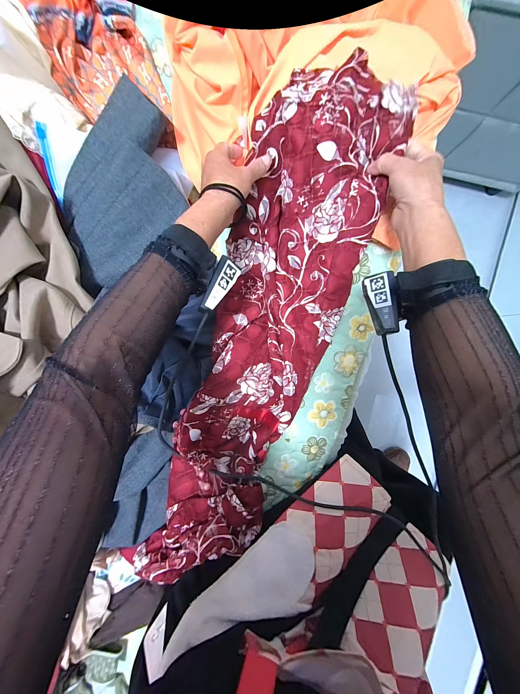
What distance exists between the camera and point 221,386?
1.094ft

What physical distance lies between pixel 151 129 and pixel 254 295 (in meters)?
0.258

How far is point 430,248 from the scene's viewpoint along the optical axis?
0.231 meters

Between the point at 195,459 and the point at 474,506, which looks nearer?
the point at 474,506

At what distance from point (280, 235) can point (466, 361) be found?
0.881 ft

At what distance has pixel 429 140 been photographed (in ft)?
1.141

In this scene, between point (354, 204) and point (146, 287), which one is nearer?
point (146, 287)

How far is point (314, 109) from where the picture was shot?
0.295 m

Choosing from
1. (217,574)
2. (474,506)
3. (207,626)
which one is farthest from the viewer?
(217,574)

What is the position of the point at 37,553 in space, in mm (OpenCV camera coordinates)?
(-105, 97, 106)

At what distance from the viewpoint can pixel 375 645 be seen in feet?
1.003

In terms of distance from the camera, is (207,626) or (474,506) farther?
(207,626)

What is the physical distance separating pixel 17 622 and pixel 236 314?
0.317 m

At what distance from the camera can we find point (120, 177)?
0.292 metres

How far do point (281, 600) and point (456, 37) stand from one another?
86.9cm

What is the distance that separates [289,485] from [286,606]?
0.462ft

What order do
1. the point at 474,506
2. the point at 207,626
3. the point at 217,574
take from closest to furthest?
the point at 474,506 < the point at 207,626 < the point at 217,574

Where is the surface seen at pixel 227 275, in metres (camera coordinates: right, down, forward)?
(-0.038, -0.086, 0.268)

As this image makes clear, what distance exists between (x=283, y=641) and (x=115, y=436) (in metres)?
0.373

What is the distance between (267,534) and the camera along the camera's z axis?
1.109 ft

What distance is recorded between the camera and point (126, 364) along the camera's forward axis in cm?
18.2

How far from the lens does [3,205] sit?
26.3 centimetres

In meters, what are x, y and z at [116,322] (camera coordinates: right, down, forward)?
(-0.111, -0.019, 0.174)
